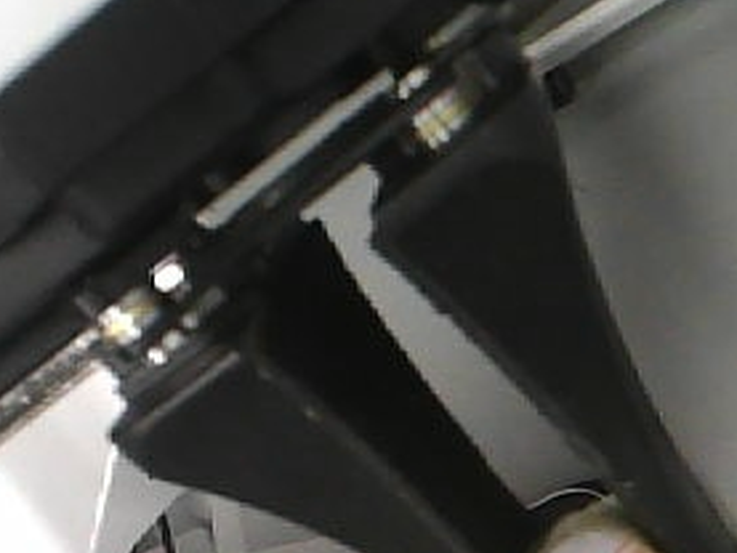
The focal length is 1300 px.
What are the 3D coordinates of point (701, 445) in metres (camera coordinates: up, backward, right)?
(-0.149, -1.121, 0.293)

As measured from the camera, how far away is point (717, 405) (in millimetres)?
1127

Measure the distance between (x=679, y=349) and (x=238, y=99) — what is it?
107.1 cm

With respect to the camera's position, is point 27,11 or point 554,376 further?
point 554,376

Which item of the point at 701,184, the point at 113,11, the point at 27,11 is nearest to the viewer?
the point at 27,11

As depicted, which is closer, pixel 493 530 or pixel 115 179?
pixel 115 179

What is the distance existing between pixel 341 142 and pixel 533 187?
2.2 centimetres

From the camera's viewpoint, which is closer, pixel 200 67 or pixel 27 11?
pixel 27 11

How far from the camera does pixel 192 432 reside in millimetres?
147

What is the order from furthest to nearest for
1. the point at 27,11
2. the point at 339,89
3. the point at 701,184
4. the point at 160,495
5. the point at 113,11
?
the point at 701,184 > the point at 160,495 > the point at 339,89 > the point at 113,11 > the point at 27,11

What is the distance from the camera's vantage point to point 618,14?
4.016ft

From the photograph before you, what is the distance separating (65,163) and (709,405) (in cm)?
106.0

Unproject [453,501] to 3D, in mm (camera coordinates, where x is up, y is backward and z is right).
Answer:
(-27, -157, 10)

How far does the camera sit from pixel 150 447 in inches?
5.82

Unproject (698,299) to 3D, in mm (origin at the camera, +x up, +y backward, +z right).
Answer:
(-20, -1169, 301)

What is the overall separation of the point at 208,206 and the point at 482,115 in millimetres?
33

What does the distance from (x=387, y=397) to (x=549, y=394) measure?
0.020 meters

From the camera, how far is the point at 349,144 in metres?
0.144

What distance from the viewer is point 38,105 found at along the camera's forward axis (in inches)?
5.07

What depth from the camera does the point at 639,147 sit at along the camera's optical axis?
1.245 meters

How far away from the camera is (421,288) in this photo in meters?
0.145

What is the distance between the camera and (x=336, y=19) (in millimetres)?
135
